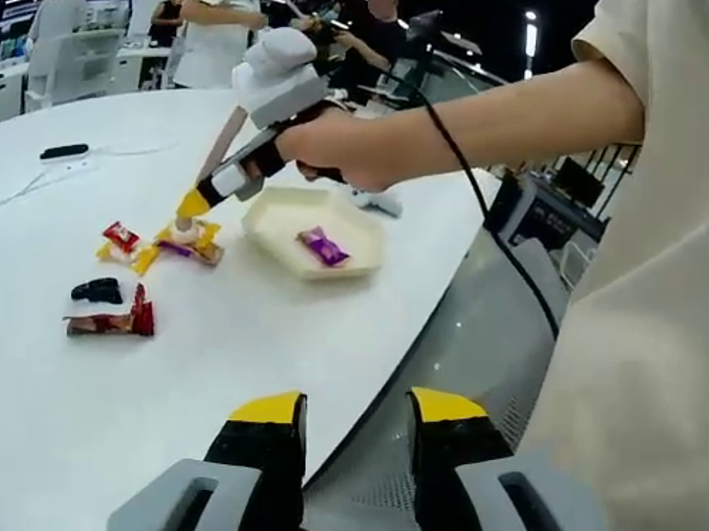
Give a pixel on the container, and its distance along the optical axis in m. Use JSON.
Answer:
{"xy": [270, 227], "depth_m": 0.421}

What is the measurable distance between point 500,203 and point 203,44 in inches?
119.23

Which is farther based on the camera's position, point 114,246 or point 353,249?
point 353,249

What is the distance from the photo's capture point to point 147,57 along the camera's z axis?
5.862 feet

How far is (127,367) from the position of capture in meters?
0.200

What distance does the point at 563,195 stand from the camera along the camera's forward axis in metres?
2.790

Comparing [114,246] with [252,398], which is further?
[114,246]

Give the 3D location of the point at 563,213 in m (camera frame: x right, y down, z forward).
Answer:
(1.989, -0.468, 2.338)

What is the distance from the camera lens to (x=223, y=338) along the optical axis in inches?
10.55

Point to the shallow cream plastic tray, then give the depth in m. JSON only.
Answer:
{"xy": [311, 233], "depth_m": 0.422}

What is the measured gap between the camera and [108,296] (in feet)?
0.640

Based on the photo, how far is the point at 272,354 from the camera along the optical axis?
27.8 centimetres

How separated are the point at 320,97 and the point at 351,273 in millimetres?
228

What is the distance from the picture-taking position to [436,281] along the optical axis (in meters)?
0.481

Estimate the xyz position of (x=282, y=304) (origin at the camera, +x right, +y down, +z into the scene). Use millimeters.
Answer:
(-81, 44, 330)

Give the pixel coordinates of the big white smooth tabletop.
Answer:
[17, 386]

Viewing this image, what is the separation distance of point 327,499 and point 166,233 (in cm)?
32.0

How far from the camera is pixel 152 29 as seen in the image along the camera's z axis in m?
2.239

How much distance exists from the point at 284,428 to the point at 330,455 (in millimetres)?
203

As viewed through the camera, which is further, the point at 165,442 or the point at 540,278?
the point at 540,278
